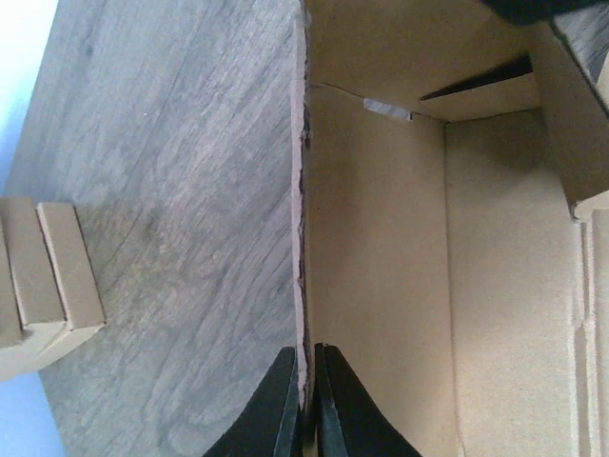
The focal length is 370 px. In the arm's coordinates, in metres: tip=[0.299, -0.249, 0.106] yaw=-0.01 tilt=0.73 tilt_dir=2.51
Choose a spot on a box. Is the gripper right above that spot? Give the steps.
Box: at (451, 166)
Where the gripper would land: (378, 330)
Gap right in the picture ~ 0.012 m
Gap up in the picture ~ 0.058 m
Picture right, in the arm's axes = (cos(yaw), sin(yaw)) = (cos(-0.01), sin(-0.01)) = (1.000, -0.010)
Picture up, in the arm's axes = (-sin(yaw), cos(yaw)) = (0.010, 1.000)
Move = gap right * picture right + gap up * picture up = 0.012 * (1.000, -0.010) + 0.058 * (0.010, 1.000) = (0.013, 0.058) m
New position = tip + move = (0.299, -0.249) + (0.013, 0.058) = (0.312, -0.191) m
Length of the move = sqrt(0.013**2 + 0.058**2) = 0.059 m
Lined up (within 0.02 m)? 0.059 >= 0.02, so no
